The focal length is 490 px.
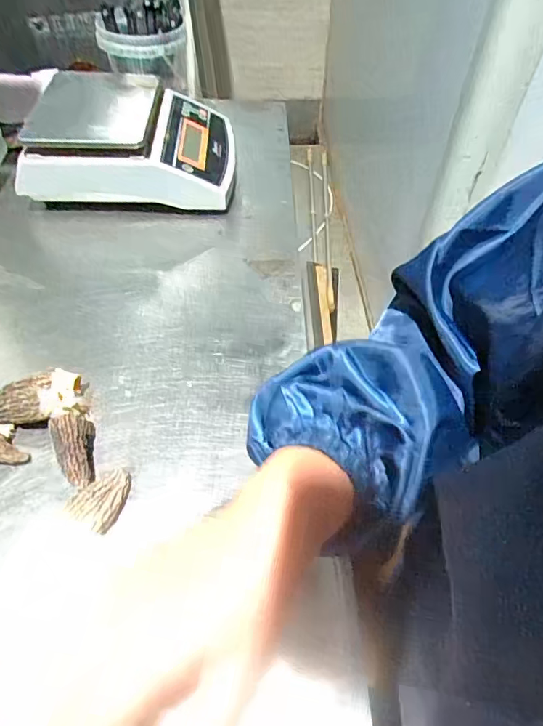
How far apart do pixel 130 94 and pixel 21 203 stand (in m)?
0.194

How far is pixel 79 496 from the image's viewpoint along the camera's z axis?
0.359m

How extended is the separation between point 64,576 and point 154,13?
27.44 inches

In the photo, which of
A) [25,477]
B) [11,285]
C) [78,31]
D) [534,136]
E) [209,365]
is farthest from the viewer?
[78,31]

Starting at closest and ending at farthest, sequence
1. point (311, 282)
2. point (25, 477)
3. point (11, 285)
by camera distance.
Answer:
point (25, 477) < point (11, 285) < point (311, 282)

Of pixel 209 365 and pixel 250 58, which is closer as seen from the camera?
pixel 209 365

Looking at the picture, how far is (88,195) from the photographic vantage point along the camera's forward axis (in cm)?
59.5

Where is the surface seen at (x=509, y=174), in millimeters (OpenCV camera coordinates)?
(411, -325, 841)

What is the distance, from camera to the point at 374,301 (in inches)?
60.56

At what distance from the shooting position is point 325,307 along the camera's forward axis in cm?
149.3

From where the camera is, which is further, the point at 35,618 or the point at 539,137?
the point at 539,137

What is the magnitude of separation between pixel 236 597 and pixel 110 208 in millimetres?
522

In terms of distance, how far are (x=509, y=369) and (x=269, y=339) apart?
0.237 m

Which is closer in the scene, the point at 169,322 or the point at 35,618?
the point at 35,618

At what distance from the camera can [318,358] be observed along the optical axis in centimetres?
32.1

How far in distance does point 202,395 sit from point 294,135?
1.867 metres

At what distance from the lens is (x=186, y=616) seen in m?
0.224

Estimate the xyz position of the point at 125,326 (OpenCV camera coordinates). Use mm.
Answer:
(-148, -37, 500)

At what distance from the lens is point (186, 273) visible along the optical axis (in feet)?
1.777

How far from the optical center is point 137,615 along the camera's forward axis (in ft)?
0.728

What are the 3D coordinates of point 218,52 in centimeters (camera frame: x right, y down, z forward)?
(-19.4, -112.9, 179.1)

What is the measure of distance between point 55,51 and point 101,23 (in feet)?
2.442

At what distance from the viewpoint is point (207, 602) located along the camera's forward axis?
22.9 centimetres
